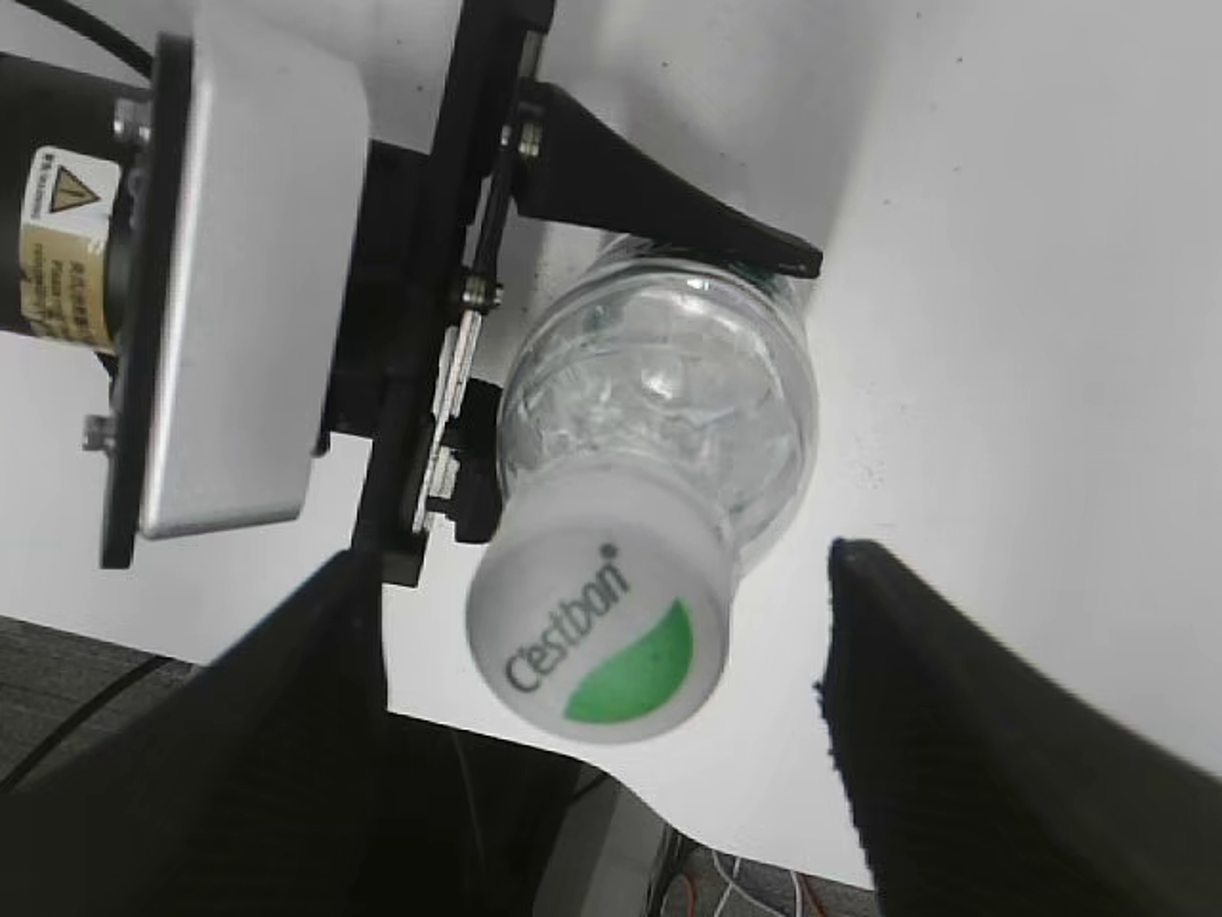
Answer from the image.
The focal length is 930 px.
Q1. Camera-frame coordinates of the bottle (x right, y down, z forward), in inches?
A1. (0.3, 0.1, 5.9)

